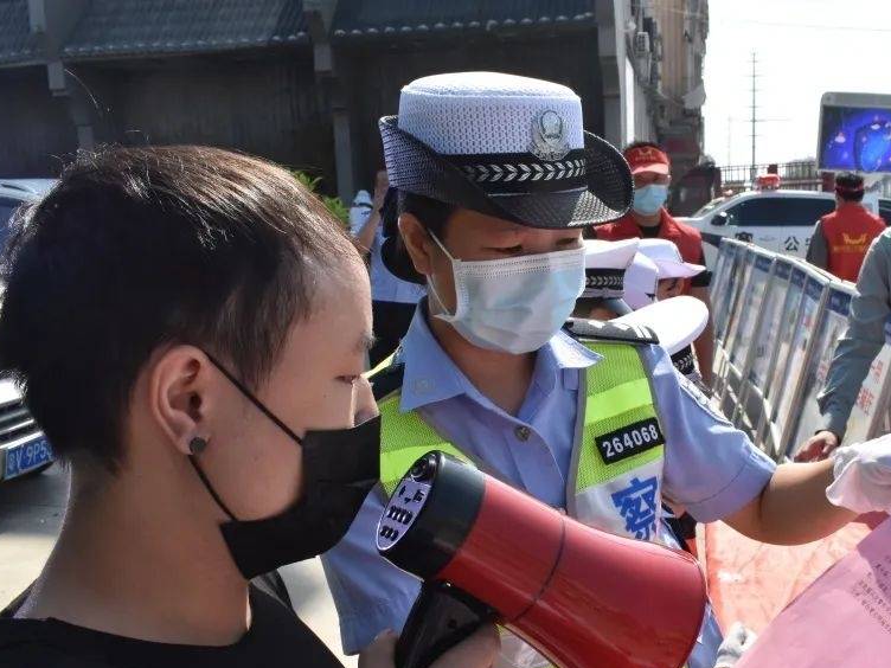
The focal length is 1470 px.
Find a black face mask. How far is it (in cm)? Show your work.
Location: (318, 501)
Edge pixels: (238, 567), (375, 417)
Apparent size = √((375 - 238)² + (567 - 417)²) = 203 px
Actual size ≈ 13.0 cm
Distance = focal length × actual size / apparent size = 1470 × 13.0 / 203 = 94.1 cm
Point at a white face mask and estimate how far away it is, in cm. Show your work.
Location: (512, 299)
Edge pixels: (431, 310), (584, 286)
Apparent size = √((584 - 431)² + (310 - 286)²) = 155 px
Actual size ≈ 13.4 cm
Distance = focal length × actual size / apparent size = 1470 × 13.4 / 155 = 127.1 cm
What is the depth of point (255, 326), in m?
0.884
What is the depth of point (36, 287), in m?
0.857
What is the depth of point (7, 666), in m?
0.826
